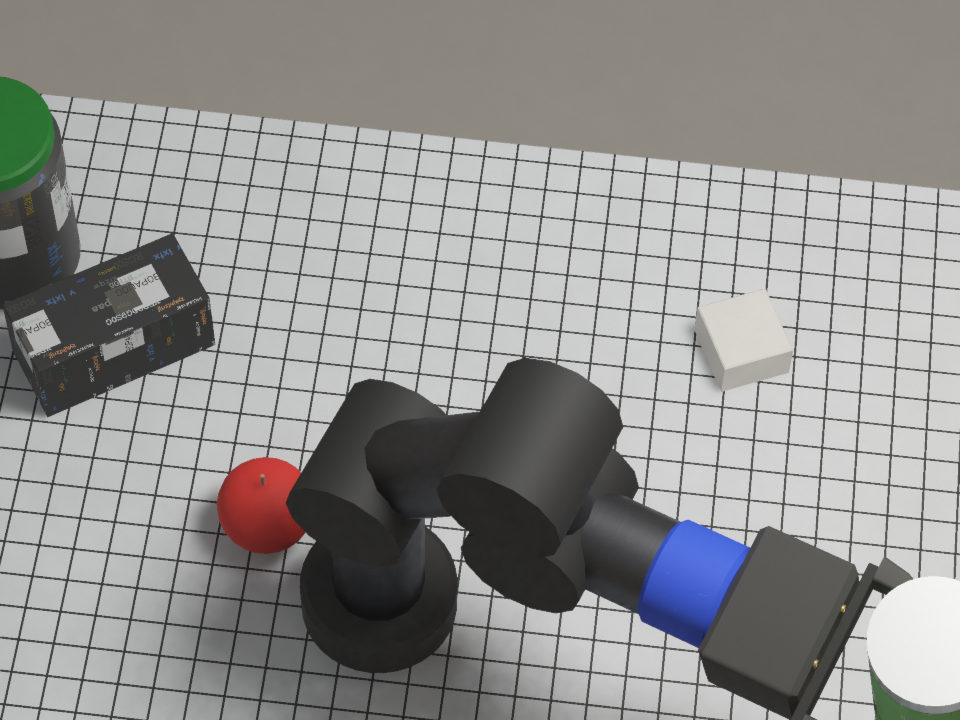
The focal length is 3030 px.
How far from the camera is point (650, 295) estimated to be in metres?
2.00

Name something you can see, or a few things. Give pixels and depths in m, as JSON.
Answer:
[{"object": "box", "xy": [110, 324], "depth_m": 1.910}]

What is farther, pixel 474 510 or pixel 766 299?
pixel 766 299

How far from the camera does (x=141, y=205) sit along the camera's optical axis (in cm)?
202.7

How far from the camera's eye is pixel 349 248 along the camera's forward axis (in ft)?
6.60

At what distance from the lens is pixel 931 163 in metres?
3.07

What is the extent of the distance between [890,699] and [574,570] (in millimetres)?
204

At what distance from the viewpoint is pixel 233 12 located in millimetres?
3160

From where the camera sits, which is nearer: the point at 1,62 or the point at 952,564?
the point at 952,564

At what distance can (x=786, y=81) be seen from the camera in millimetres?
3124

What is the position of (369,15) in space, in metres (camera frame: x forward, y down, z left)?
(3.161, -0.359, 0.115)

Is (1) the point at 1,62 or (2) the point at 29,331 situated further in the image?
(1) the point at 1,62

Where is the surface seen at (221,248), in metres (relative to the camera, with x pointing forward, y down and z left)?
(2.011, -0.074, 0.171)

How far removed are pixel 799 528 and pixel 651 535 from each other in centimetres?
26.8

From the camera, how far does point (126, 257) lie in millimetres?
1936

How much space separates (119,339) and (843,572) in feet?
1.70

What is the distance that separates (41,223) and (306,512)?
1.031ft

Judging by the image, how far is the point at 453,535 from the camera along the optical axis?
1.90 metres
